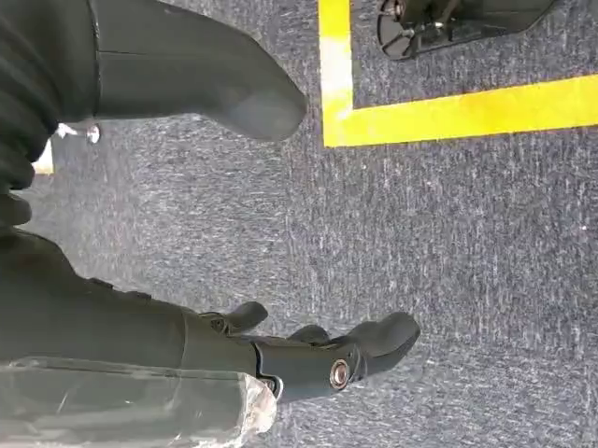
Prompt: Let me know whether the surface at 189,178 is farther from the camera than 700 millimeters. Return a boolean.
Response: true

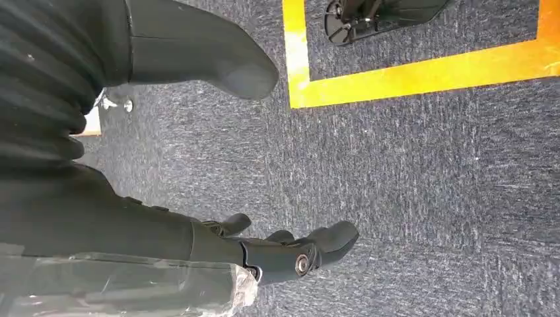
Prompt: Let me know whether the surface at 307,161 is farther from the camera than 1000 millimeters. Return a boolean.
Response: false

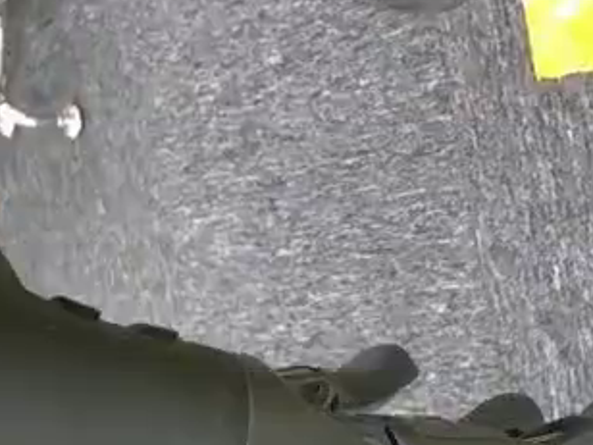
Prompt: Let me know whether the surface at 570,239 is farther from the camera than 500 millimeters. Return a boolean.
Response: true

